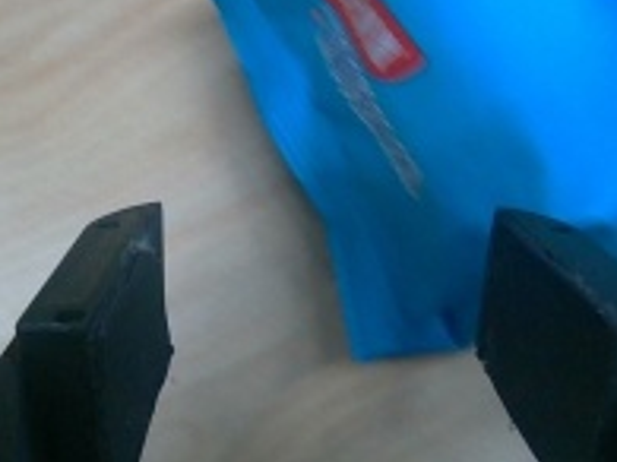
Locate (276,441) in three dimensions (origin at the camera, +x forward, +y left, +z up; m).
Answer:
(0.146, 0.007, -0.045)

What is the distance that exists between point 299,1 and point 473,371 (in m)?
0.091

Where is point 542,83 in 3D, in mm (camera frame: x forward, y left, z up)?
(120, -40, 25)

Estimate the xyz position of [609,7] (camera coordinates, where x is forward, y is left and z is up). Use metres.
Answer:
(0.116, -0.049, 0.036)

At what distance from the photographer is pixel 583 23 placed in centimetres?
11.7

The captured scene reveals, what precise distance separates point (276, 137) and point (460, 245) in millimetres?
53

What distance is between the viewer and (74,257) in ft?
0.286

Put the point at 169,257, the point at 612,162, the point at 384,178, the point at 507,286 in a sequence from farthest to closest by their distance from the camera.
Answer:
the point at 169,257, the point at 384,178, the point at 612,162, the point at 507,286

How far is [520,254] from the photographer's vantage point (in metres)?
0.094

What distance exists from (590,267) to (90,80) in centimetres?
14.8

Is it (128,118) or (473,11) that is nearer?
(473,11)

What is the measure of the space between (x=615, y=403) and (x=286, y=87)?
0.345ft

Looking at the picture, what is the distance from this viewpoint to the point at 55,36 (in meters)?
0.196

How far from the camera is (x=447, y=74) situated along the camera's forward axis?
0.128 m

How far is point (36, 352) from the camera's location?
0.233 ft

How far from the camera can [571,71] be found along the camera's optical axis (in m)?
0.119

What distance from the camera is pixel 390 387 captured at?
0.153m

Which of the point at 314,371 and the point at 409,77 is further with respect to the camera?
the point at 314,371

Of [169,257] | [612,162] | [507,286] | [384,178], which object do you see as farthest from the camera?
[169,257]

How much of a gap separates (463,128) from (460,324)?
0.038 m

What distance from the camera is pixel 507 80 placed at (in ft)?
0.401

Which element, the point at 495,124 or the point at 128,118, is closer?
the point at 495,124
